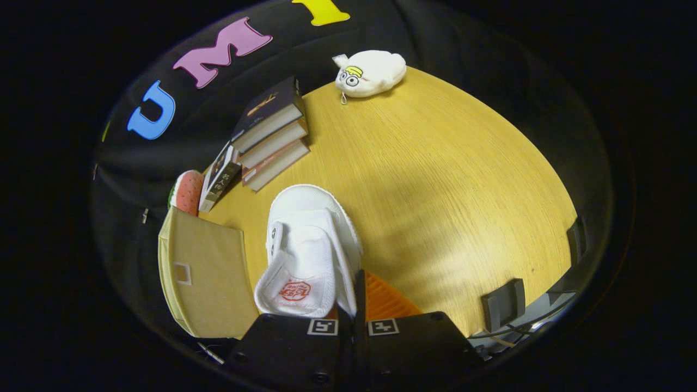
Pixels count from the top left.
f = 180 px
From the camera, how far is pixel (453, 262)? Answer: About 185 millimetres.
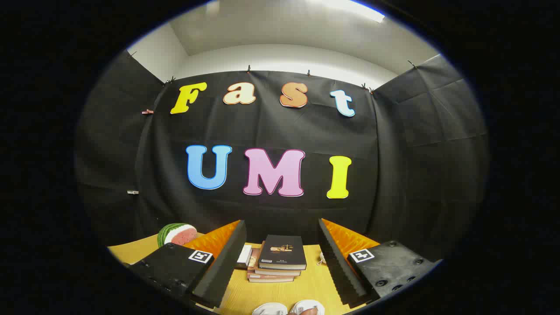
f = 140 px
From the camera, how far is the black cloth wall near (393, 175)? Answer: About 811 millimetres.
